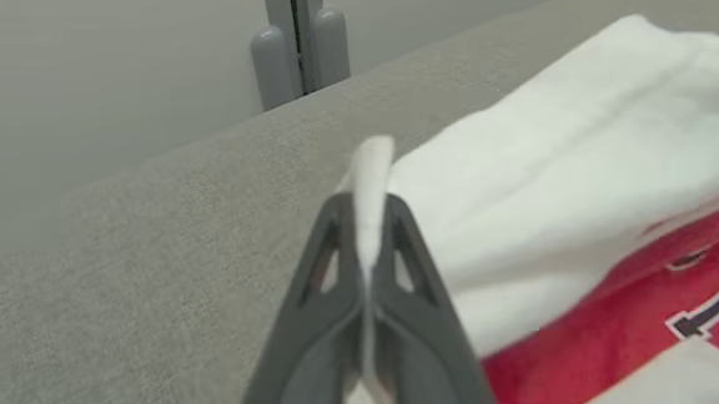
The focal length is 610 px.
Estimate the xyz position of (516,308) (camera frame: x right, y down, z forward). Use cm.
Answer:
(4.0, 2.8, 15.8)

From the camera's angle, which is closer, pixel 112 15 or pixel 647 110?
pixel 647 110

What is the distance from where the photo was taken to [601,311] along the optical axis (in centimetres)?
22.3

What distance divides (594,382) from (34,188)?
1.852 feet

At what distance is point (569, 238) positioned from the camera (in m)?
0.155

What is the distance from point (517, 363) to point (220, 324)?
112 mm

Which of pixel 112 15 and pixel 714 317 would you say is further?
pixel 112 15

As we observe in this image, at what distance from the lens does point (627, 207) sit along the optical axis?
0.158 m

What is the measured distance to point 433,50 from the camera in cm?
39.1

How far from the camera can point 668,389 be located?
7.71 inches

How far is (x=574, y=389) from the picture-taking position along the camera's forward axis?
0.664 feet

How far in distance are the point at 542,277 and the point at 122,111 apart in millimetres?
535

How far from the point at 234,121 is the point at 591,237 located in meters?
0.569

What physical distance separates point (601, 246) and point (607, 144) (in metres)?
0.028

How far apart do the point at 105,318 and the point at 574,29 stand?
1.077 ft

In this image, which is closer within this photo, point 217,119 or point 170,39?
point 170,39

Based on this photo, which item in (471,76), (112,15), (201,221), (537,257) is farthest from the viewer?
(112,15)

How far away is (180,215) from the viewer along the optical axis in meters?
0.291

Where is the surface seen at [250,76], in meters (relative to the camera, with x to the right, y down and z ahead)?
(-0.117, -0.136, 0.658)

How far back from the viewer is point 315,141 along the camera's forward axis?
0.324 meters

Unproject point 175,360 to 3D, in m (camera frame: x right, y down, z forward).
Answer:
(-0.068, 0.059, 0.231)

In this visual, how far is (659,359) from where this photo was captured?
0.671ft

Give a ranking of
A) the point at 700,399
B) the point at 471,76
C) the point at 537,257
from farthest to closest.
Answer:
the point at 471,76
the point at 700,399
the point at 537,257
